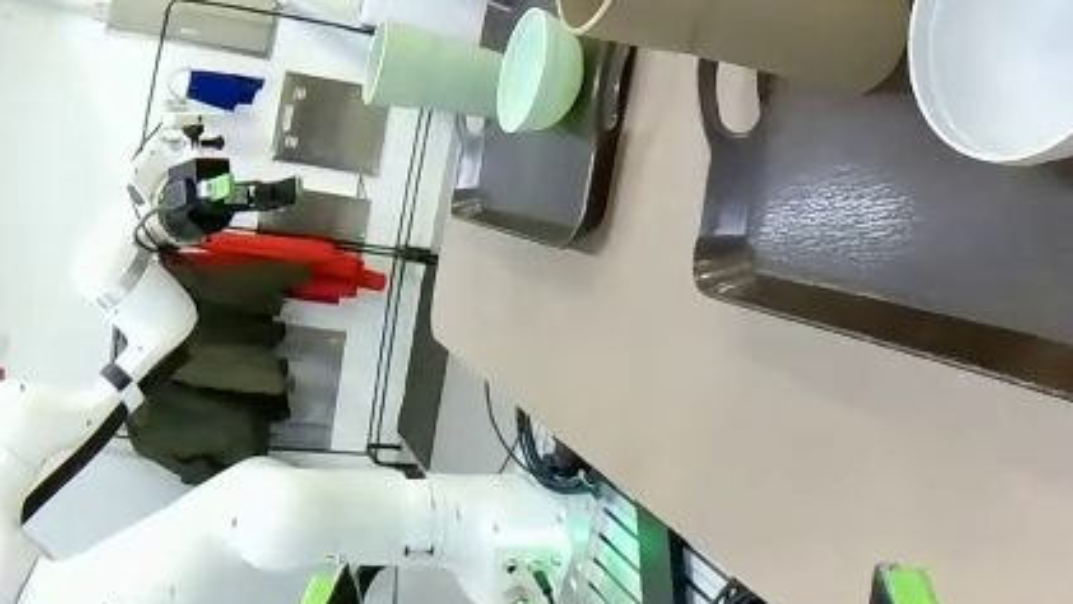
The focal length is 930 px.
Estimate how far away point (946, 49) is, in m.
0.352
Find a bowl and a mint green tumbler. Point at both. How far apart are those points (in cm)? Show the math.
Bowl: at (1033, 44), depth ≈ 33.8 cm
Mint green tumbler: at (421, 70), depth ≈ 86.2 cm
Offset across the image ≈ 36.9 cm
Depth offset = 86.2 − 33.8 = 52.4 cm
Distance = √(offset across the image² + depth offset²) = √(36.9² + 52.4²) = 64.1 cm
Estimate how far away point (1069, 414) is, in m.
0.330
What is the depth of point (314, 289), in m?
4.343
